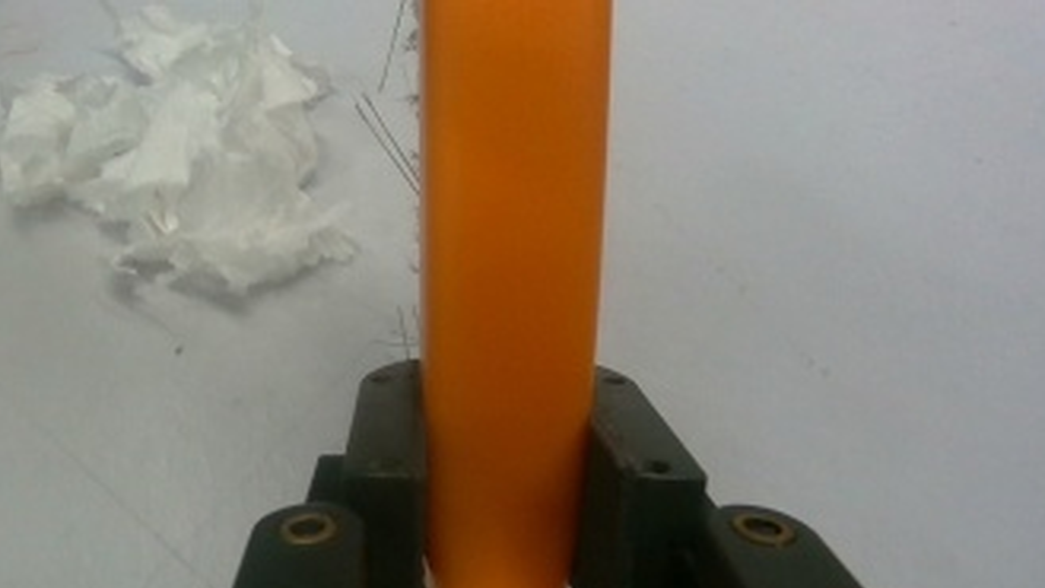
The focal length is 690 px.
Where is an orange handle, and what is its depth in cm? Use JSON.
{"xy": [512, 52], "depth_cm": 7.7}
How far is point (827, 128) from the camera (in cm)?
23.9
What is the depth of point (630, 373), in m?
0.20
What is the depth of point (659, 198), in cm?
23.0
